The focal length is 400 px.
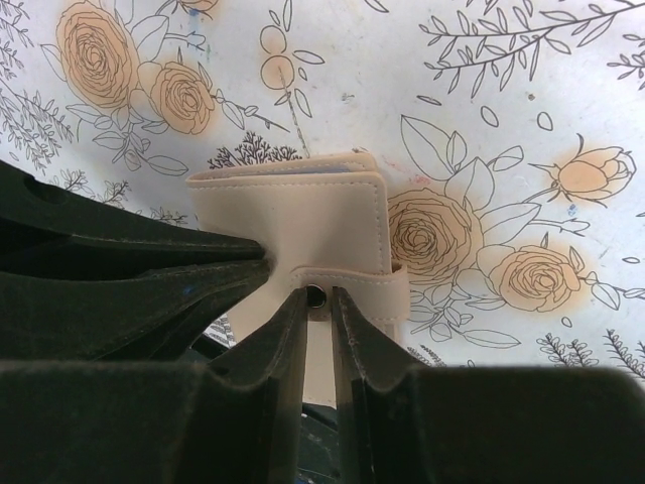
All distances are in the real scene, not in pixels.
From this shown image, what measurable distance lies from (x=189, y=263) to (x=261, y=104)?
6.3 centimetres

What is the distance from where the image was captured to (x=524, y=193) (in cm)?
12.6

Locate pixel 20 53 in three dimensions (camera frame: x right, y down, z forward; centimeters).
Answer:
(-13.1, -8.3, 16.9)

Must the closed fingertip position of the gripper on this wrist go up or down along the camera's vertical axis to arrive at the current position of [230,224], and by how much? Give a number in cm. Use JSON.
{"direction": "up", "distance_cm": 2.8}

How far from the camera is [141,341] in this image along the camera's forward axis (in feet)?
0.355

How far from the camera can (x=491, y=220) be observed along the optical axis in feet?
0.438

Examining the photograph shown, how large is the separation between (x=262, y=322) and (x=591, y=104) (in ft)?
0.466

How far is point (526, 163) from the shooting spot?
0.401 ft

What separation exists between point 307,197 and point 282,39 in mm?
53

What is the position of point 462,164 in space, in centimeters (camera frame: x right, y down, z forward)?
(4.5, -2.7, 12.9)

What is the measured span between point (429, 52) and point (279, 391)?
10.6 centimetres

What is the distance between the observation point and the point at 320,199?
0.451 ft

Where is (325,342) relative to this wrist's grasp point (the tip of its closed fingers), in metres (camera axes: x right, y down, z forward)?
(0.002, 0.021, 0.018)

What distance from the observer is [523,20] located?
10.7cm

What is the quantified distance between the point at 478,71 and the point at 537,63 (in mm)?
16

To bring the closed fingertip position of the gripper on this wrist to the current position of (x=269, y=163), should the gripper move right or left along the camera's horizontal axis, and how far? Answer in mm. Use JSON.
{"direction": "left", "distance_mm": 19}

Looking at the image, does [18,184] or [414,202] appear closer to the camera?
[18,184]

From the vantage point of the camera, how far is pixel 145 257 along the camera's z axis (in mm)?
107

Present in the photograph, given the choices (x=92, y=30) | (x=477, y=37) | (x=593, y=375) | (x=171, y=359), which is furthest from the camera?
(x=92, y=30)

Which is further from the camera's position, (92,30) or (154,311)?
(92,30)

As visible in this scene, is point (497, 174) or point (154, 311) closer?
point (154, 311)

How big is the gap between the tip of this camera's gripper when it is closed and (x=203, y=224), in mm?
56

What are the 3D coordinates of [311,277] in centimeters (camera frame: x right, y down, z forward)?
(-0.4, 1.2, 15.1)

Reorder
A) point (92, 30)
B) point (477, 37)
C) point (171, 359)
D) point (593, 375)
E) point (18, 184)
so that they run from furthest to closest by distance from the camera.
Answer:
point (92, 30), point (171, 359), point (477, 37), point (18, 184), point (593, 375)

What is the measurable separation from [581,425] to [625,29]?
114mm

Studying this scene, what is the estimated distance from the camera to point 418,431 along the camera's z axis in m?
0.035

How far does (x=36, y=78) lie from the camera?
17.2cm
